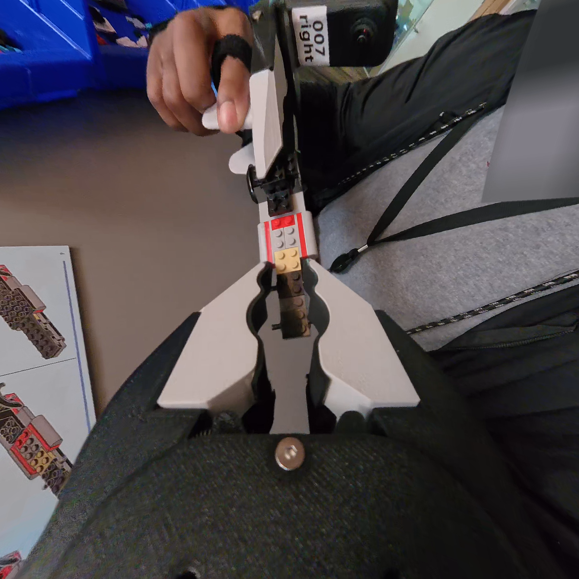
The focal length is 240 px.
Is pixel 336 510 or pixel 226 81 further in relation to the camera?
pixel 226 81

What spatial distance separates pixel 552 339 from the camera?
20.5cm

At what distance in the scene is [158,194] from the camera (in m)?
0.274

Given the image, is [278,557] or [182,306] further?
[182,306]

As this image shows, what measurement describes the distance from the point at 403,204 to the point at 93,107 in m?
0.374

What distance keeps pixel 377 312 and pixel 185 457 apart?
0.075 meters

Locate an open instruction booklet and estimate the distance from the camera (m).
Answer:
[37, 360], 0.166 m

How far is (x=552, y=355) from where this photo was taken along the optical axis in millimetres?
203

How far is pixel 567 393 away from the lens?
0.196m

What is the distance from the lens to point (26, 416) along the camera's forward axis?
153mm

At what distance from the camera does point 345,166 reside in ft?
1.240

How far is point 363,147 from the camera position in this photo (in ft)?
1.269

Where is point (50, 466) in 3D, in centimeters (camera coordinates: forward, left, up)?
(14.9, 14.7, -10.9)

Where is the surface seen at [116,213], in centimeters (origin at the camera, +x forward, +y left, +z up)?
(23.9, 17.0, 7.5)

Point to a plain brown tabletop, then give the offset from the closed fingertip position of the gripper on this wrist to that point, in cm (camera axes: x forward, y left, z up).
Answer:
[109,188], offset (9.5, 18.3, 8.7)

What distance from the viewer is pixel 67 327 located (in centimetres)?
18.2

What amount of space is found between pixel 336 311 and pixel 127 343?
187 mm

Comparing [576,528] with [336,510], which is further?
[576,528]

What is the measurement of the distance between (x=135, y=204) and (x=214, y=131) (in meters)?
0.112
